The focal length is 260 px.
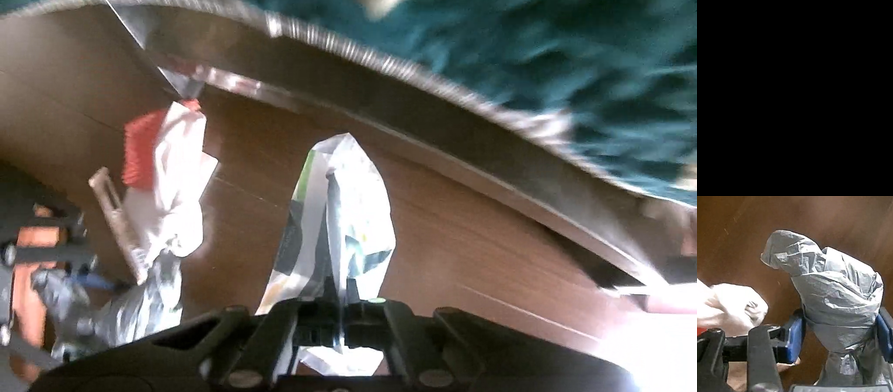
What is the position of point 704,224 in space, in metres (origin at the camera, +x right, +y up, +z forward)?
(-0.108, 0.077, 0.281)

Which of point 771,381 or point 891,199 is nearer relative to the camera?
point 771,381

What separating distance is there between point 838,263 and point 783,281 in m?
0.157

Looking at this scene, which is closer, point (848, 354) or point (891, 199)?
point (848, 354)

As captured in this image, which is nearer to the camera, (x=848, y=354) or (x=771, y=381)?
(x=771, y=381)

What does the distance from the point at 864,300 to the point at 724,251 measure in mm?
200

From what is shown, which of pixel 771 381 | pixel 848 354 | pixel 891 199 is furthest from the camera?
pixel 891 199

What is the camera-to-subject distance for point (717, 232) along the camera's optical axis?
0.283 metres

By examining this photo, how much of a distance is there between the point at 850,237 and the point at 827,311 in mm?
182

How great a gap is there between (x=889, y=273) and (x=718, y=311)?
198mm

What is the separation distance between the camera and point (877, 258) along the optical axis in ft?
0.956

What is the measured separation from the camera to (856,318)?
0.128 meters

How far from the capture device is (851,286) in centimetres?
13.3

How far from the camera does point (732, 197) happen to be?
0.283 m

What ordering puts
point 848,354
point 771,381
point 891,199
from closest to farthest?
point 771,381 < point 848,354 < point 891,199

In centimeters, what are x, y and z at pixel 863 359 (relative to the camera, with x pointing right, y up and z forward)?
(3.6, -3.6, 13.4)

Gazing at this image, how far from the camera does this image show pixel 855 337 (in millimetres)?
130

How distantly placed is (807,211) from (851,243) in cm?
6.4

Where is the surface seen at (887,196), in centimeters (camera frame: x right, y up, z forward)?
(11.5, 12.3, 29.2)

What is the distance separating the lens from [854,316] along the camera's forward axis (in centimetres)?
12.8

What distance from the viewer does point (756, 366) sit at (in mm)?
78

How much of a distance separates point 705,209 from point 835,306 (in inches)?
8.78

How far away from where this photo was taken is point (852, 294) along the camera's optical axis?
130 mm
